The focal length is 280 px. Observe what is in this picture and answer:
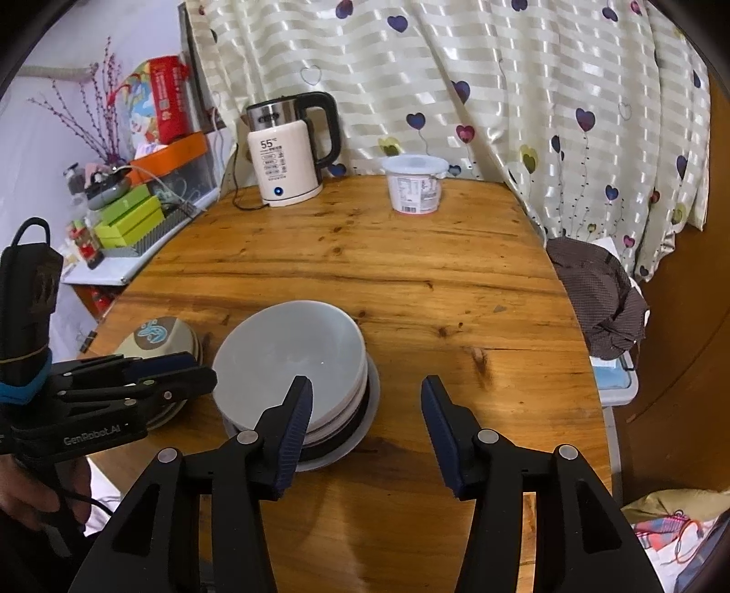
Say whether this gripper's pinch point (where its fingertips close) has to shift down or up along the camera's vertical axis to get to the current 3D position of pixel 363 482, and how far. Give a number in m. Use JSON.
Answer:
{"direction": "down", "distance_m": 0.094}

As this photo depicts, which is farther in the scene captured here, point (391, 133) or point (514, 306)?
point (391, 133)

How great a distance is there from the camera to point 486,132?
464 millimetres

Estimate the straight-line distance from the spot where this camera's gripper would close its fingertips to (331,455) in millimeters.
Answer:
74

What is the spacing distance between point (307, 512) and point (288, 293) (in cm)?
25.7

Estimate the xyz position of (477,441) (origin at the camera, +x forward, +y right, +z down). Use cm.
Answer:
(7.3, 3.4, 4.0)

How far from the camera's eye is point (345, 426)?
0.173 m

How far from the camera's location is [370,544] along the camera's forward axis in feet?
0.481

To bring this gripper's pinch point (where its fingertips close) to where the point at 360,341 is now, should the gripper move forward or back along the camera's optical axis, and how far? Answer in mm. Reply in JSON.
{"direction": "forward", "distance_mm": 53}

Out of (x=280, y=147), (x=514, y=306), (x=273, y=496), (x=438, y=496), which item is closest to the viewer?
(x=273, y=496)

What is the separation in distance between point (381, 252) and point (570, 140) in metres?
0.633

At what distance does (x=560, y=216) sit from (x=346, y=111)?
0.602 meters

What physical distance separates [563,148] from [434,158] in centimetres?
42.4

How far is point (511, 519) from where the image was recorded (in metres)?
0.044

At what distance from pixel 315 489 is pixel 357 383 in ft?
0.326

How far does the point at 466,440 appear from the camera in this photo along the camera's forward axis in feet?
0.249

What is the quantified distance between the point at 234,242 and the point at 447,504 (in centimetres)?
50.3

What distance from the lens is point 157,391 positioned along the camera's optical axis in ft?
0.397

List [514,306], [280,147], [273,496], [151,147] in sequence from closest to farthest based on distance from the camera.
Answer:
[273,496] < [514,306] < [280,147] < [151,147]

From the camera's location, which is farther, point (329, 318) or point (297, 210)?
point (297, 210)

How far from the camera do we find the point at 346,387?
16.5 centimetres

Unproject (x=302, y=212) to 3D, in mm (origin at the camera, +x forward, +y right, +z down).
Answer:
(520, -121, -192)

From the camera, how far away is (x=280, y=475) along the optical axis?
6.8 cm

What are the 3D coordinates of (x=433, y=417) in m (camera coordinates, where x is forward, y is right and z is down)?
(0.097, 0.026, 0.040)

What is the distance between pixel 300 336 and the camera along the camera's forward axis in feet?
0.683

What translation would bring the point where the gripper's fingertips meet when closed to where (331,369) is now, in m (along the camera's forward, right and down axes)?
(0.055, -0.023, 0.003)

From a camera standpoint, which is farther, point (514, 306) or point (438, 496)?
point (514, 306)
